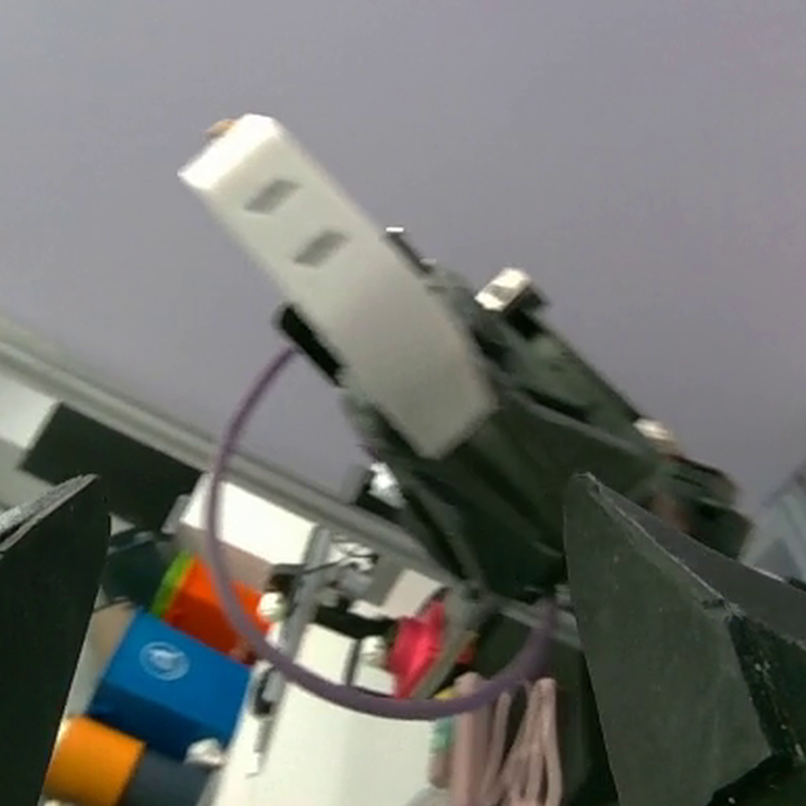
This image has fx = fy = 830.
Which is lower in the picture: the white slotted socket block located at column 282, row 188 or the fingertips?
The fingertips.
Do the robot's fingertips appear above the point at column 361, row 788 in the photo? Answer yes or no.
Yes.
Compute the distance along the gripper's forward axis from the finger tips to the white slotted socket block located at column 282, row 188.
1.0 in.
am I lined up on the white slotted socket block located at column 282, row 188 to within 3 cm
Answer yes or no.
No.
